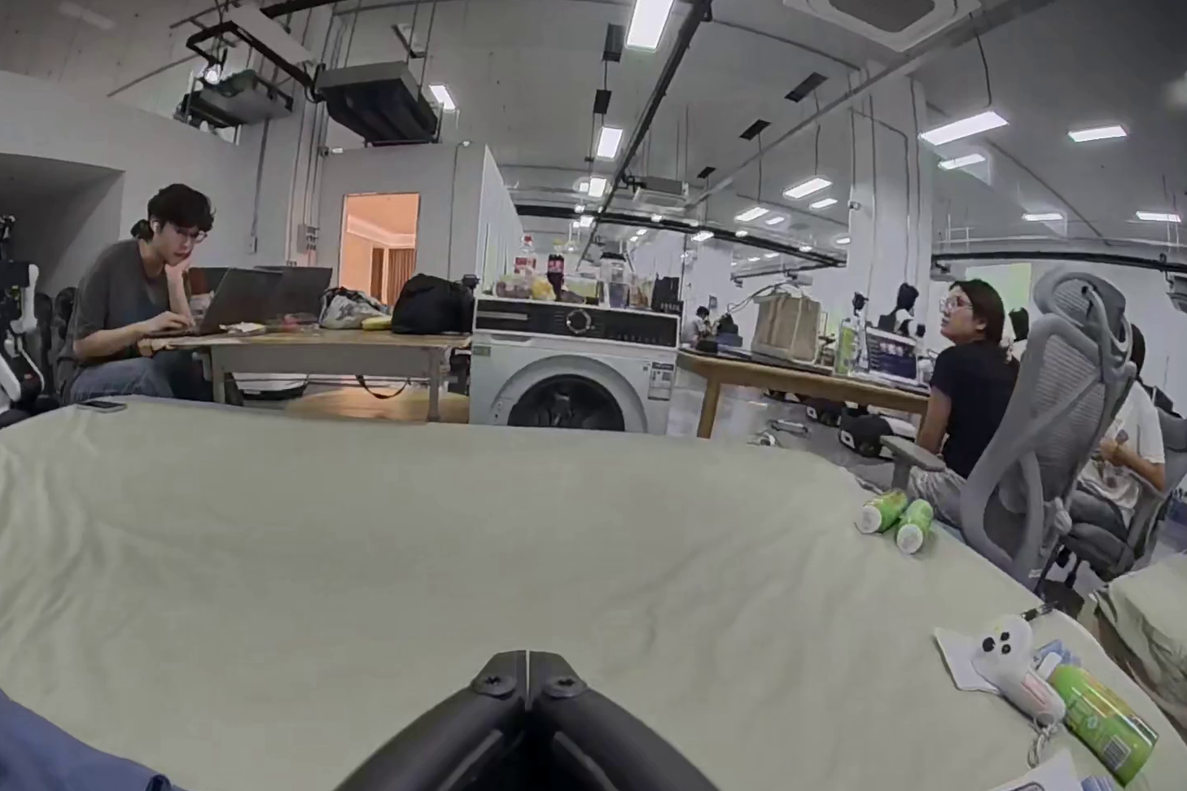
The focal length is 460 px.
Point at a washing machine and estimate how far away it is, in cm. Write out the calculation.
Location: (549, 364)
Endpoints: (471, 359), (674, 375)
Size in pixels = √((674 − 471)² + (375 − 359)²) = 204 px
Real size ≈ 58.0 cm
Depth = focal length × real size ÷ size in pixels = 460 × 58.0 ÷ 204 = 130.8 cm
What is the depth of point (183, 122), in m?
3.593
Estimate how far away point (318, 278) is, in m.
1.465
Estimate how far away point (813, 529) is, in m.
0.559
